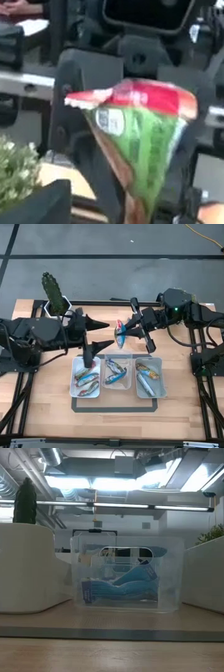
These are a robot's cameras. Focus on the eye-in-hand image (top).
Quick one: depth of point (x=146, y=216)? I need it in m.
0.135 m

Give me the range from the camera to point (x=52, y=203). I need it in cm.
8.8 cm

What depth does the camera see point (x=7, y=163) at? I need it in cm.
60.9 cm

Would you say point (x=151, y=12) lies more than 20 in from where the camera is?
no

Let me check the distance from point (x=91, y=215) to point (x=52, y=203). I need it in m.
0.728 m

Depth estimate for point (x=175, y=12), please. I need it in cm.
20.6 cm

